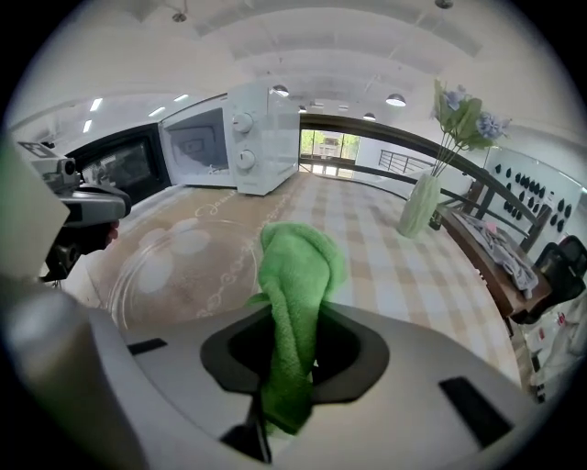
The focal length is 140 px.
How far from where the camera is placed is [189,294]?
0.128 m

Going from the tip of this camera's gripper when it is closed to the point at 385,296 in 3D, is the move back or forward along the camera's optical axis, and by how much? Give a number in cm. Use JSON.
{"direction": "forward", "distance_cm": 3.1}

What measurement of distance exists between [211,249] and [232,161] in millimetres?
246

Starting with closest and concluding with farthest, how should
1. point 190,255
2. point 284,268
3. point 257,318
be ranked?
point 257,318 → point 284,268 → point 190,255

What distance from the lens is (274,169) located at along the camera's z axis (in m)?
0.329

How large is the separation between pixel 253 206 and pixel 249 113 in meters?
0.194

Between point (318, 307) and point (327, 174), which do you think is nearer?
point (318, 307)

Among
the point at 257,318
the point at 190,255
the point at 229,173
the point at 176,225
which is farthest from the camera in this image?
the point at 229,173

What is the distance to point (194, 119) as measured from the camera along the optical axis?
0.970 feet

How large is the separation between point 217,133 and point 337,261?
2.450 ft

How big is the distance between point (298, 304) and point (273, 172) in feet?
1.052

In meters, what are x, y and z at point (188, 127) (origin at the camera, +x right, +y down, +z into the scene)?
(-0.412, -0.408, 0.372)

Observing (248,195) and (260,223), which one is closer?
(260,223)

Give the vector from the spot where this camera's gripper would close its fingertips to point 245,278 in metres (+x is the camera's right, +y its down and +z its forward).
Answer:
(-0.053, 0.000, 0.047)

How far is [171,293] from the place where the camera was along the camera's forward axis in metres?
0.124

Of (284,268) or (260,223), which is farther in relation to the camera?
(260,223)

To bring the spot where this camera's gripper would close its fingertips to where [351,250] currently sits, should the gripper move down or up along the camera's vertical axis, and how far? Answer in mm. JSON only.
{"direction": "up", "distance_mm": 28}

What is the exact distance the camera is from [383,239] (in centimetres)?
22.6

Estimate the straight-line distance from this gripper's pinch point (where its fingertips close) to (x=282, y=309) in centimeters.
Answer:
2.2

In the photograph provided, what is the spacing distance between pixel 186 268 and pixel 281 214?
0.191m

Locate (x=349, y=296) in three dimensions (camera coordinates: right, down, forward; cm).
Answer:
(5.9, 7.0, 13.9)

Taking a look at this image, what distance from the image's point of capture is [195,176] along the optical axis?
0.388 metres

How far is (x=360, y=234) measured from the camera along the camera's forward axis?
0.235 meters

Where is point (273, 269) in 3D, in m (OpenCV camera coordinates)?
(-0.016, 0.026, 0.100)

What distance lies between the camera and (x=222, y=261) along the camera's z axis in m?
0.172

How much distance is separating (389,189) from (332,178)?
0.783 feet

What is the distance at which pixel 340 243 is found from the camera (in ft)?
0.696
